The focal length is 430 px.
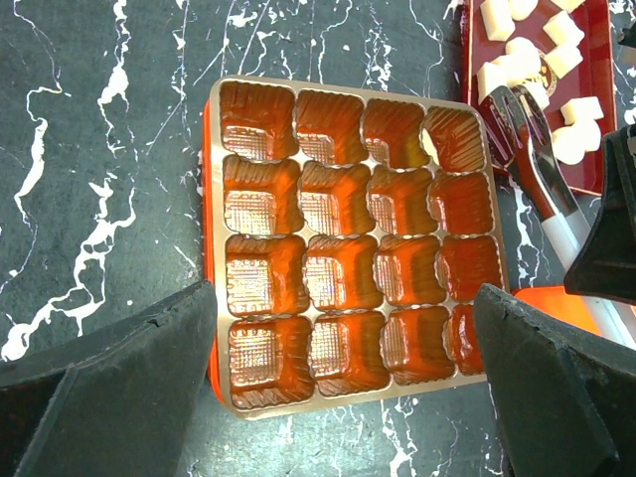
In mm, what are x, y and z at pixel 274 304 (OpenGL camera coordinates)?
(-26, -41, -268)

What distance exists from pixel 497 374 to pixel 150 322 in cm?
9.6

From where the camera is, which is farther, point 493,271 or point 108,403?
point 493,271

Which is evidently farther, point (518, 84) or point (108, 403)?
point (518, 84)

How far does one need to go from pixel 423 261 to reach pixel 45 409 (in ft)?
0.769

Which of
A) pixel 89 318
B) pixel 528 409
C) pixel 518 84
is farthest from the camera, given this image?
pixel 518 84

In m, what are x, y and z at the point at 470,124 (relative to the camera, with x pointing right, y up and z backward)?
(0.106, 0.079, -0.291)

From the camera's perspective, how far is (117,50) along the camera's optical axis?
0.288 meters

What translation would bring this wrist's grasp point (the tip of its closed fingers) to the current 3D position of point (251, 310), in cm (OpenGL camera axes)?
(-4.9, -2.5, -11.6)

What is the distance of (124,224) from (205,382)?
10.7cm

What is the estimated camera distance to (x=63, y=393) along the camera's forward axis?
7.3 centimetres

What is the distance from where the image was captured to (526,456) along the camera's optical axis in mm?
101

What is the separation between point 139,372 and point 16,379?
30 millimetres

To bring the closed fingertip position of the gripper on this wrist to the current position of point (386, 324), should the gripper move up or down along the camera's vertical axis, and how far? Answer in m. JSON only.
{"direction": "down", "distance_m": 0.029}

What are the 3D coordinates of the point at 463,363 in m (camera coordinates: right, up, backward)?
(0.097, -0.082, -0.276)

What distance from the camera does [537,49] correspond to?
0.397 meters

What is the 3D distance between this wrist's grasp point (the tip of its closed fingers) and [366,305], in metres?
0.116

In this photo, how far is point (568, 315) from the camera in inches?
13.58

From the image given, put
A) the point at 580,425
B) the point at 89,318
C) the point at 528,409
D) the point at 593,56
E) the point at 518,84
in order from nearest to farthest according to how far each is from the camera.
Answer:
1. the point at 580,425
2. the point at 528,409
3. the point at 89,318
4. the point at 518,84
5. the point at 593,56

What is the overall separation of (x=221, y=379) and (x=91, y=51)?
0.731ft

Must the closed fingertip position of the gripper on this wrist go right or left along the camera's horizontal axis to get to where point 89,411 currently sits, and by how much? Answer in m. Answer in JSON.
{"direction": "left", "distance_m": 0.050}

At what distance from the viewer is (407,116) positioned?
281mm

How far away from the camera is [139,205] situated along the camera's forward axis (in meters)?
0.274

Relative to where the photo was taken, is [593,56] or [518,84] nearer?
[518,84]

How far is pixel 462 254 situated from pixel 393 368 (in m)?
0.090

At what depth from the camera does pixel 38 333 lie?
0.246 m

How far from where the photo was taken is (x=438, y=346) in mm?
257
